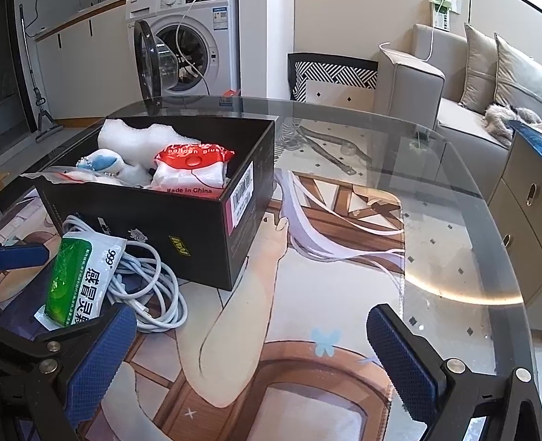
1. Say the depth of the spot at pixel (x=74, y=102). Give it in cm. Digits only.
159.8
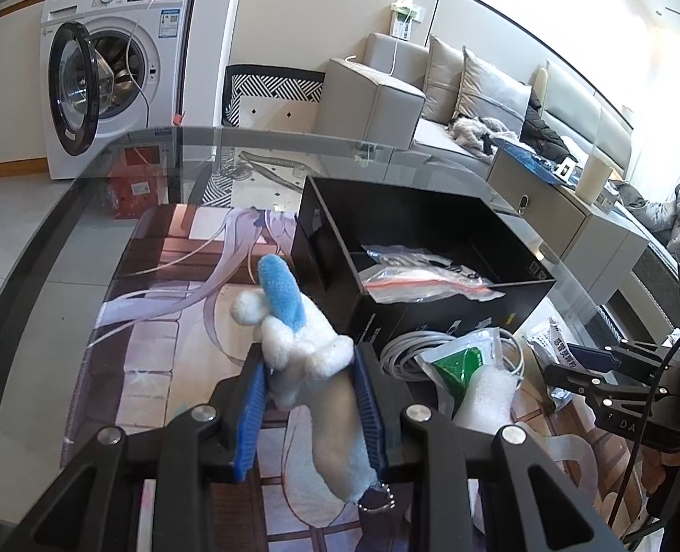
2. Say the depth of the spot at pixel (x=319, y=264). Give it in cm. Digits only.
20.2
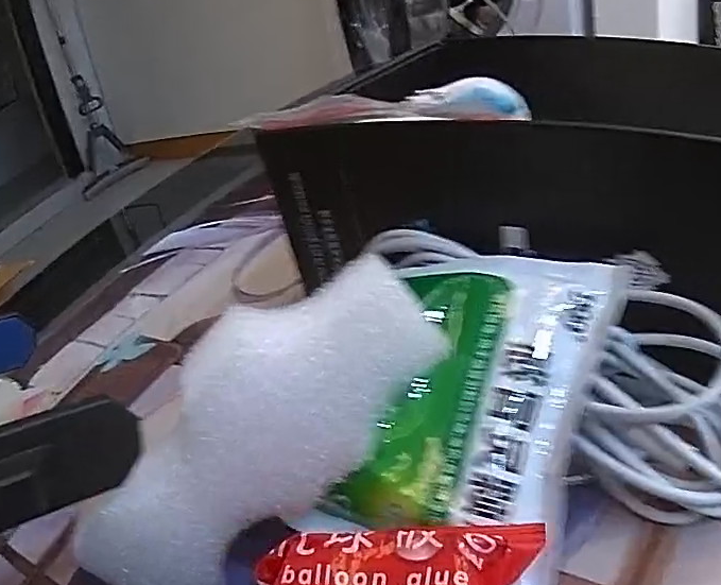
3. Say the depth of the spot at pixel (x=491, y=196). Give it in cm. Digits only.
16.6
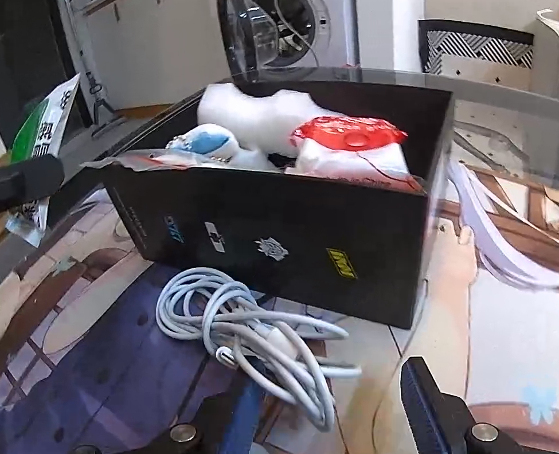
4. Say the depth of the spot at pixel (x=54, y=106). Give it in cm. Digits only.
14.1
